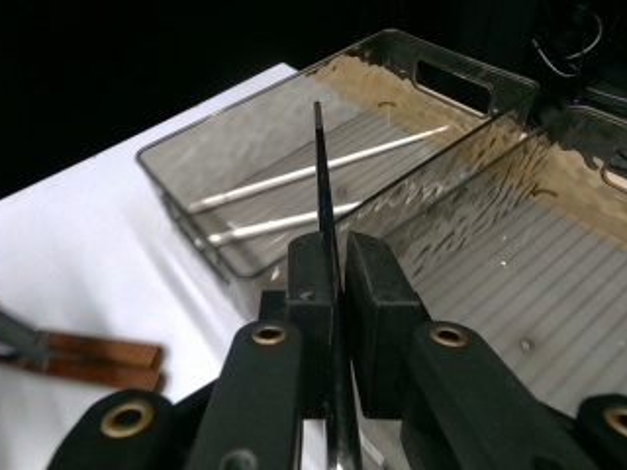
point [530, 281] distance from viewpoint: 29.3 cm
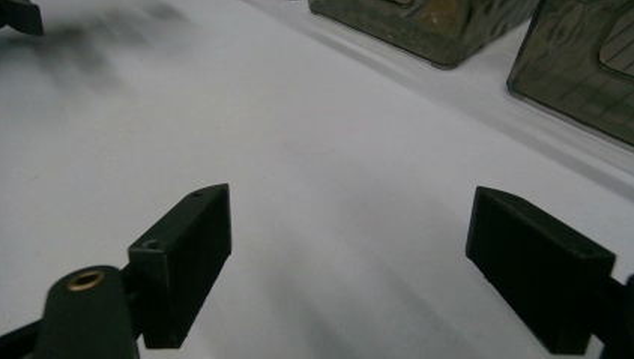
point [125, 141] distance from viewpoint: 20.0 cm
